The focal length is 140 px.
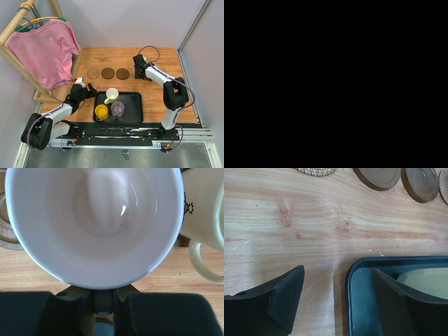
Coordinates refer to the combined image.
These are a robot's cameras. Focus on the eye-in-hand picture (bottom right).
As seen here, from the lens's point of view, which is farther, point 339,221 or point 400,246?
point 400,246

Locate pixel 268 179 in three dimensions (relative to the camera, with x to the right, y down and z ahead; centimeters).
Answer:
(-8.9, -9.4, 17.1)

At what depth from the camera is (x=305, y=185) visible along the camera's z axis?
0.627 ft

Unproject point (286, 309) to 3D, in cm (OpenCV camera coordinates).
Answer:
(-3.8, 4.2, 10.1)

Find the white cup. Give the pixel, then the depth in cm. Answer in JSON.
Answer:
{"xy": [427, 280], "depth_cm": 17.8}

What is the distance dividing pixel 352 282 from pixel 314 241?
0.270 ft

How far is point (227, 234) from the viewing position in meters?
0.149

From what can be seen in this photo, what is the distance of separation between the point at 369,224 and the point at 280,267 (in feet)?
0.503

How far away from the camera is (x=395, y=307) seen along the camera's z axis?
0.085 metres

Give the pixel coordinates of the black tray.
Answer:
(352, 283)

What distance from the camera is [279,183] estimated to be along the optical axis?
0.581 ft

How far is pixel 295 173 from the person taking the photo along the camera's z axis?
7.36 inches

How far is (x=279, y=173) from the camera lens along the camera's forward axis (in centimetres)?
17.8

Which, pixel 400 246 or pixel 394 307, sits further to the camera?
pixel 400 246

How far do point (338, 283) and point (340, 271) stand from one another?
1.7cm

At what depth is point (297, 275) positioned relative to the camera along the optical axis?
12.4 centimetres

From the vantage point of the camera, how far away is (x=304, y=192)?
0.623 feet

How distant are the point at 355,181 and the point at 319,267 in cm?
15.5

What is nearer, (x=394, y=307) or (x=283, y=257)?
(x=394, y=307)
